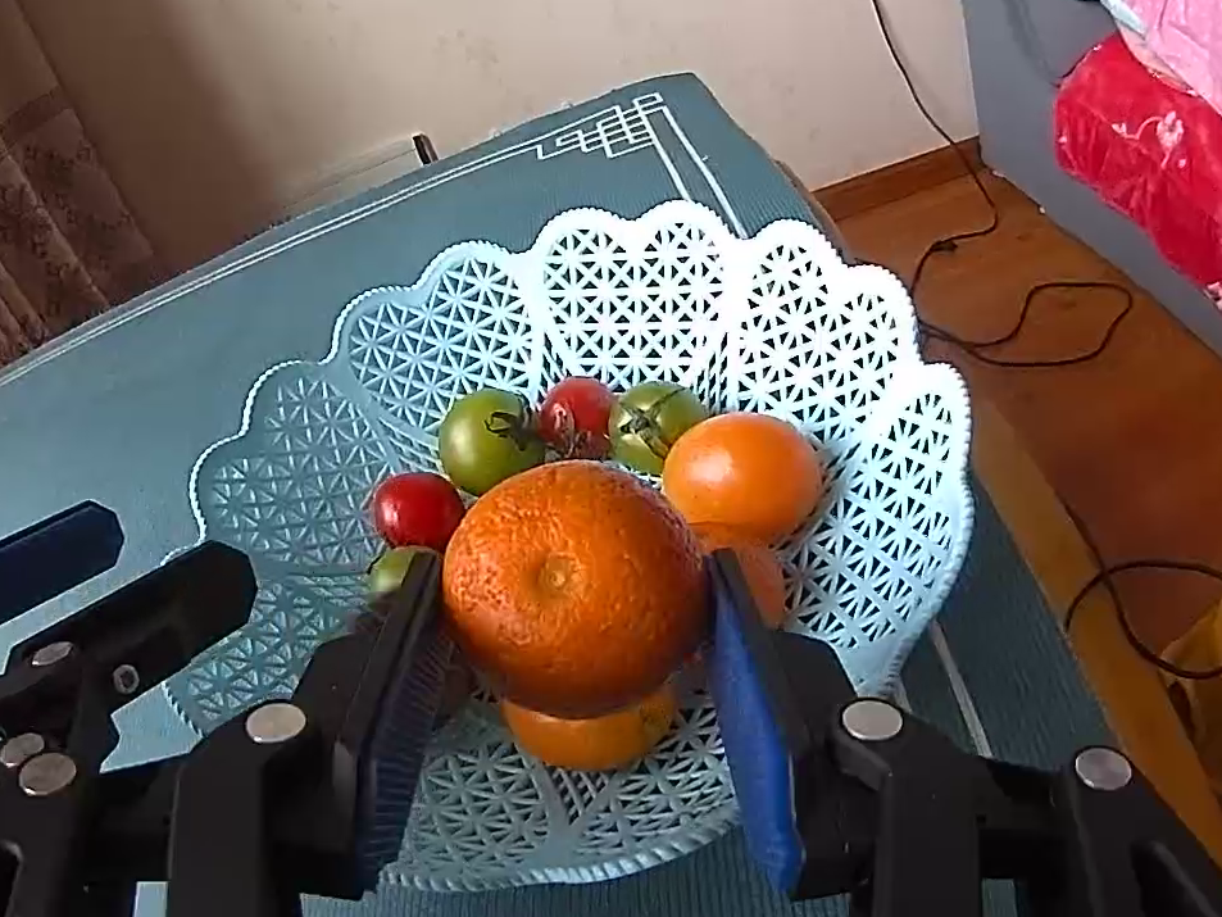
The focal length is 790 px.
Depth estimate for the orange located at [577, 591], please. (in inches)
3.8 inches.

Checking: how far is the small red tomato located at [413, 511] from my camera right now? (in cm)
Maybe 23.0 centimetres.

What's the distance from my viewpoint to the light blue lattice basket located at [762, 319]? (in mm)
Looks like 239 millimetres.

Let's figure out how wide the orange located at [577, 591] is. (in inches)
Looks like 1.3 inches.

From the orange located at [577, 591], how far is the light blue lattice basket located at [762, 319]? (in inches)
roughly 6.2 inches

